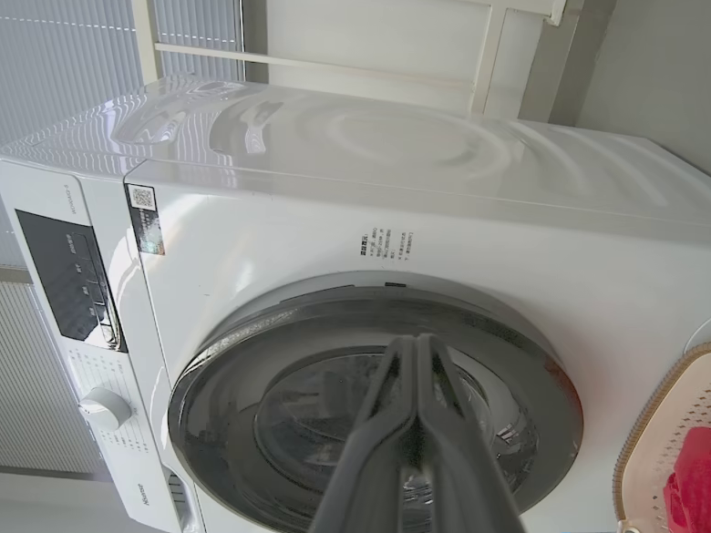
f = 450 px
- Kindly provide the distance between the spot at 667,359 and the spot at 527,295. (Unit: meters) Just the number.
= 0.179
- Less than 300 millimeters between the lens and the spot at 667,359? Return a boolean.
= False
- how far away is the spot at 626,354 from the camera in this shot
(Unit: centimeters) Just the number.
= 44.0
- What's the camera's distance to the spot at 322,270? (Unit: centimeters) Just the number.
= 43.8
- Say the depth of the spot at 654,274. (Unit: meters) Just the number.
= 0.404
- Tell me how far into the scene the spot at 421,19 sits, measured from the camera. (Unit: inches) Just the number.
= 45.2
